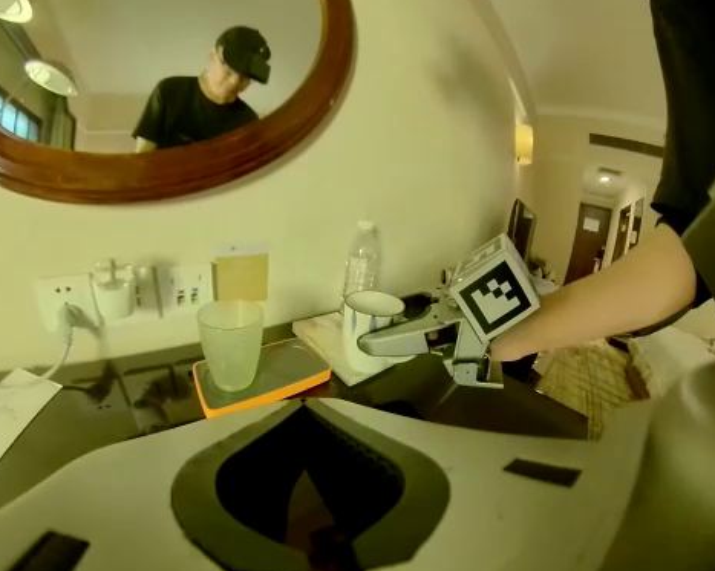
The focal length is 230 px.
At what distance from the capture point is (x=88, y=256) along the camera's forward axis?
0.185 meters

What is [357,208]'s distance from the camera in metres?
0.534

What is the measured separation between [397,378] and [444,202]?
2.367 feet

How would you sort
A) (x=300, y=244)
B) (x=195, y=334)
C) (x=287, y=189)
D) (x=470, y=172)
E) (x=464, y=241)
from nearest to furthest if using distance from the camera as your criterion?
(x=195, y=334)
(x=287, y=189)
(x=300, y=244)
(x=470, y=172)
(x=464, y=241)

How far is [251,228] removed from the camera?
0.366 m

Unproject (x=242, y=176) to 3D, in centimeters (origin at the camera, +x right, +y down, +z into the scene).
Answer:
(-18.2, -18.2, 32.8)

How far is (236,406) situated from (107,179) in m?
0.335

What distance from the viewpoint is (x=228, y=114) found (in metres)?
0.265

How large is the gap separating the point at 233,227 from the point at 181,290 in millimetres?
137

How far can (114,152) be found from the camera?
168 mm

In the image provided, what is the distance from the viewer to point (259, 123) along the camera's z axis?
30.1cm

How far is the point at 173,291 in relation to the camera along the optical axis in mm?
291

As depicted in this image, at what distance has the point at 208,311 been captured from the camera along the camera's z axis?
238mm

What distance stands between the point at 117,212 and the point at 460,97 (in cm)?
115.8

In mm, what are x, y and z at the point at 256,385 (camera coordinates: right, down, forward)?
(-124, 130, 263)

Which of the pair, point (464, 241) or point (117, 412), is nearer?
point (117, 412)

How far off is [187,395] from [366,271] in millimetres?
410

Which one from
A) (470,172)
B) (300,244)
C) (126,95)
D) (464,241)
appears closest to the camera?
(126,95)

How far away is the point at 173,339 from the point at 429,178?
0.824 meters

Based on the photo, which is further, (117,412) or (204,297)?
(204,297)

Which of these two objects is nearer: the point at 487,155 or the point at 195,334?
the point at 195,334

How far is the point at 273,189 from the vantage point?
0.373 meters

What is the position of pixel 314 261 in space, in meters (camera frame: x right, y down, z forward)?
(-0.090, -0.053, 0.487)
